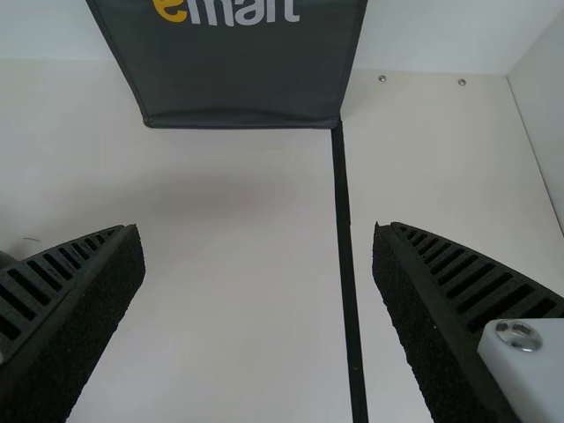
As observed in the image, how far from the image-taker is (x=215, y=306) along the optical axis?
41.8 centimetres

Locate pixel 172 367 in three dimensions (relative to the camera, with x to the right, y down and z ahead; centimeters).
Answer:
(-12.4, 17.6, 38.7)

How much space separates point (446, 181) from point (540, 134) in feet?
0.578

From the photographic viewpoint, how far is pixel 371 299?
0.430 meters

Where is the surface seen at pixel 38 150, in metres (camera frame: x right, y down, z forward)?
(-0.356, -0.089, 0.499)

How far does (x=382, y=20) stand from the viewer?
515mm

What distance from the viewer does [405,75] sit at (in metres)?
0.597

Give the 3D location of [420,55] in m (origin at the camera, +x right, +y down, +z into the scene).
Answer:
(0.230, -0.260, 0.572)

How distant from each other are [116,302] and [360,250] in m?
0.391

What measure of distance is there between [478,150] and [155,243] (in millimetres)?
498

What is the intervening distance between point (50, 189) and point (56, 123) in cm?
11.5

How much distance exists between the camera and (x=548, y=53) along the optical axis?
0.519 meters

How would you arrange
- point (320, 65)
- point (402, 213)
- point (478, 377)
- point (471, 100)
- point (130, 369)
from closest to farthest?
point (478, 377) < point (130, 369) < point (320, 65) < point (402, 213) < point (471, 100)

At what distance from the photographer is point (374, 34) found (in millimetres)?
537

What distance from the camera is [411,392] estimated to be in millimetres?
389

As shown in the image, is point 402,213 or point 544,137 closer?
point 402,213

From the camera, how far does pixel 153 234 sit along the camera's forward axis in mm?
452

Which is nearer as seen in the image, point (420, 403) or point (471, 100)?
point (420, 403)

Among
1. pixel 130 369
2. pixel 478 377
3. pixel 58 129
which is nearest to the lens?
pixel 478 377

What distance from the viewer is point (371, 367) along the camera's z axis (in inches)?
15.65

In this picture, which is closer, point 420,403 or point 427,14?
point 420,403

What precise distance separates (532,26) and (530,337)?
652 millimetres

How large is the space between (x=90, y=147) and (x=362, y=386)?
1.598ft
